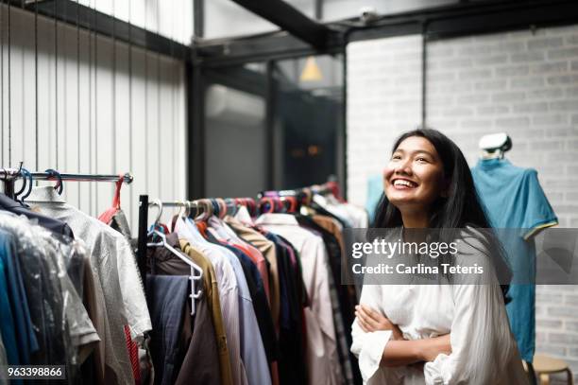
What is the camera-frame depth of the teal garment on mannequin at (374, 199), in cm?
340.8
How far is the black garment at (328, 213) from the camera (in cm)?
297.3
